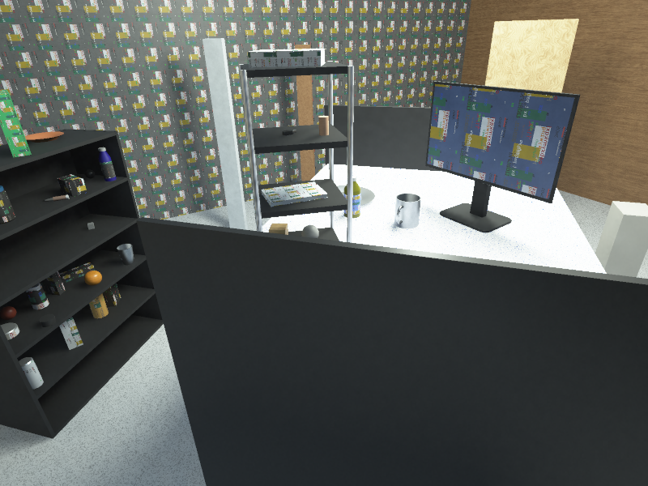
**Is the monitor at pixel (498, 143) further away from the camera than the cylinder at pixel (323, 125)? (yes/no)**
yes

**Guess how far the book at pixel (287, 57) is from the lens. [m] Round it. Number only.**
1.0

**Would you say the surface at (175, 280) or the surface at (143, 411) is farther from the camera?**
surface at (143, 411)

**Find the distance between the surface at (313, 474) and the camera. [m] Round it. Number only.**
1.1

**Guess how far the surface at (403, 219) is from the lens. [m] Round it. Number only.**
1.4

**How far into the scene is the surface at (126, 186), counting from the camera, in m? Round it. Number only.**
2.0

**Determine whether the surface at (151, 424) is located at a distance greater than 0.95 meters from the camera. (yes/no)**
yes

